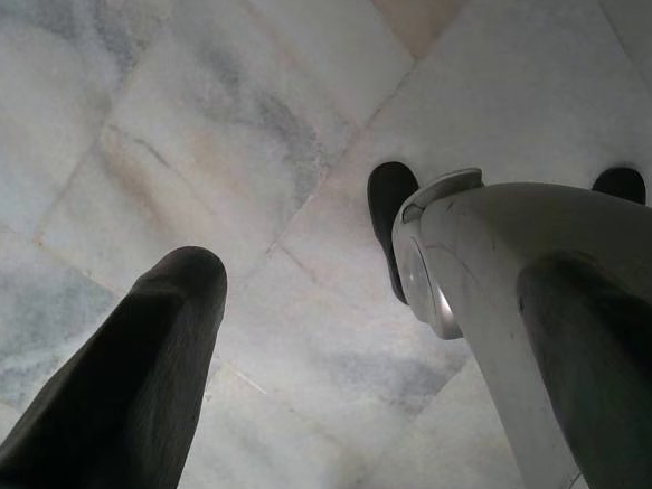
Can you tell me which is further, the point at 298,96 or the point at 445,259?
the point at 298,96

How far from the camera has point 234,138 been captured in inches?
22.84

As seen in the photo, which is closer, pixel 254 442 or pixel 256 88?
pixel 256 88

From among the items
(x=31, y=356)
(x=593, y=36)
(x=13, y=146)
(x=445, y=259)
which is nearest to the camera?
(x=445, y=259)

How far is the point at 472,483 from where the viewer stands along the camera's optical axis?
64.3 centimetres

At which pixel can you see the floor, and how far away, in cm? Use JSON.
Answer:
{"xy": [205, 116], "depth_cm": 57.8}

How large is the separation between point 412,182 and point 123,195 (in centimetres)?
37.7

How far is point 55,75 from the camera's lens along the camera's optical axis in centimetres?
58.1

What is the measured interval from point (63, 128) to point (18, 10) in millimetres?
151

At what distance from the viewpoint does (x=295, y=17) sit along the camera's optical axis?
0.562m

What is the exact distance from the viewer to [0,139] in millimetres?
600

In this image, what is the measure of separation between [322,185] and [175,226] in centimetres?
20.4

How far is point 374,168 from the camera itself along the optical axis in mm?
576

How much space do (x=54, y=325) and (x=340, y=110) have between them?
1.623ft

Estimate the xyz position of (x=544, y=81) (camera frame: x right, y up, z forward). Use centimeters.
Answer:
(26.7, 20.1, 54.6)

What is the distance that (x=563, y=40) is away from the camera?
0.541m

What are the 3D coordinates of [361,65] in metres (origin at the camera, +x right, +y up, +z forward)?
(0.044, 0.220, 0.557)

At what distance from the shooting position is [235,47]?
1.857 feet
